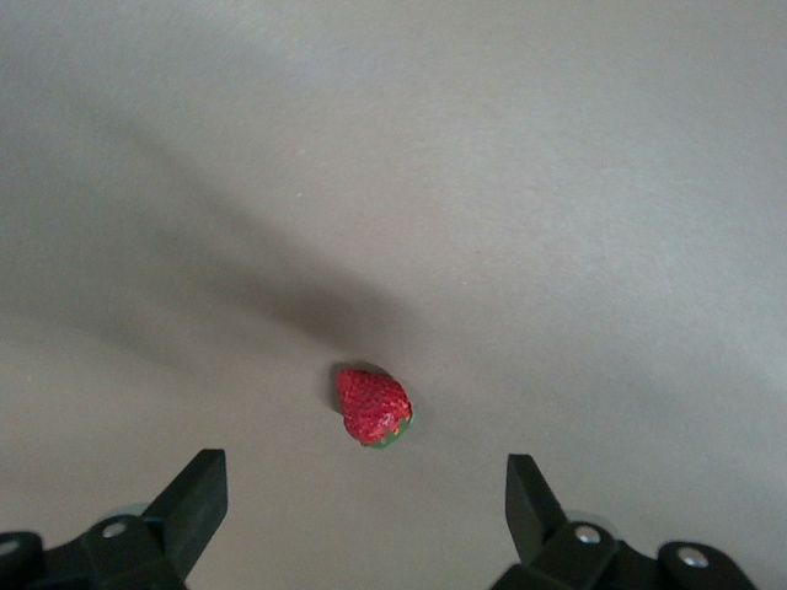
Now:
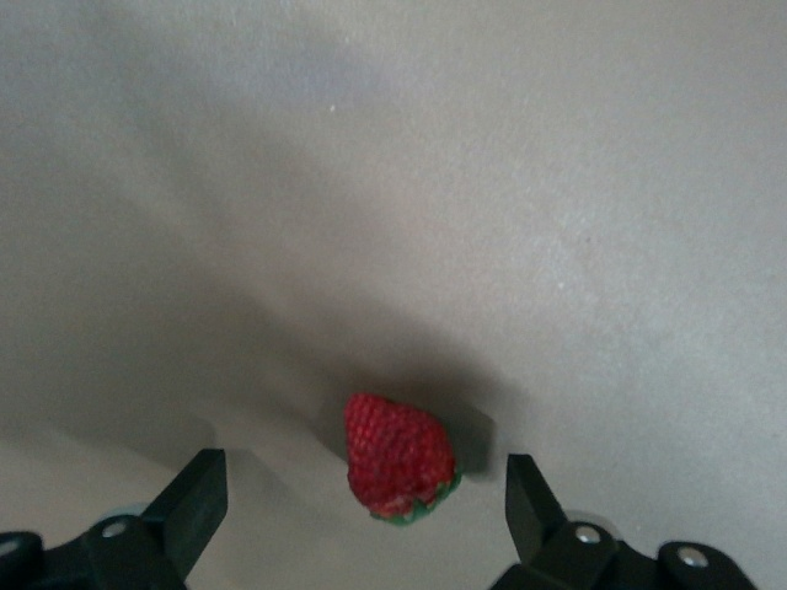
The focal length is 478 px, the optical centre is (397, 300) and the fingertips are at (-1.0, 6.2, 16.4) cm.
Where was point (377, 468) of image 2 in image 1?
[361, 415]
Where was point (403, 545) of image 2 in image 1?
[384, 459]
